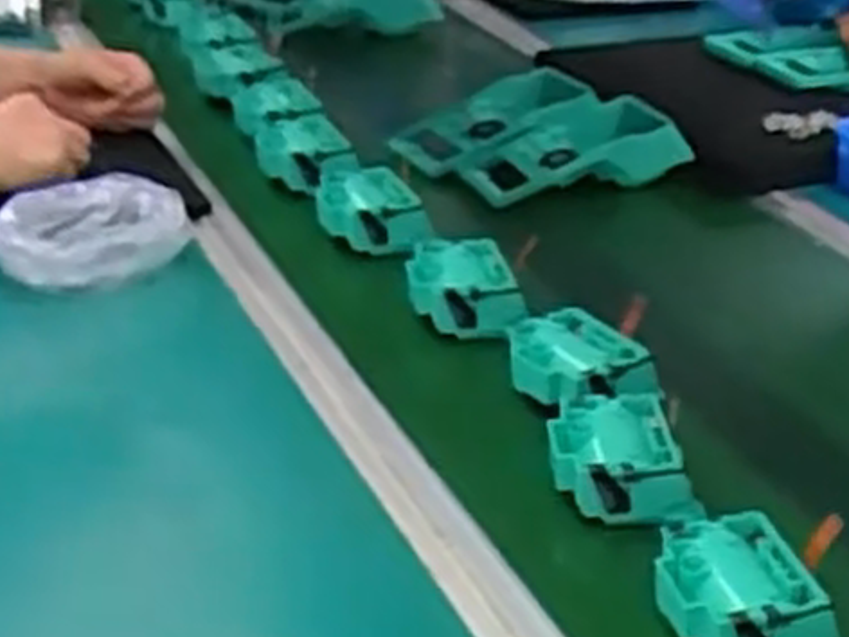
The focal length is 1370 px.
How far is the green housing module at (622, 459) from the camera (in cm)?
73.4
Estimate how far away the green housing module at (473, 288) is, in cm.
90.2
